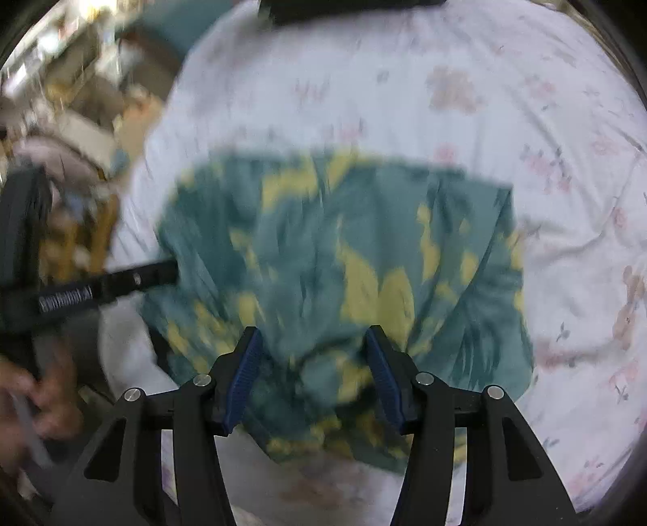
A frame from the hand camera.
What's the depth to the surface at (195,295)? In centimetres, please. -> 15.8 cm
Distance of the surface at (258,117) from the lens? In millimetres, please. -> 225 mm
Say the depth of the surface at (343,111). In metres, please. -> 0.192 m
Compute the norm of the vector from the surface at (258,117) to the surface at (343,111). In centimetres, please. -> 9.4 cm
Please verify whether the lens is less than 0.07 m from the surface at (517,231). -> No
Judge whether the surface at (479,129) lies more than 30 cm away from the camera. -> No
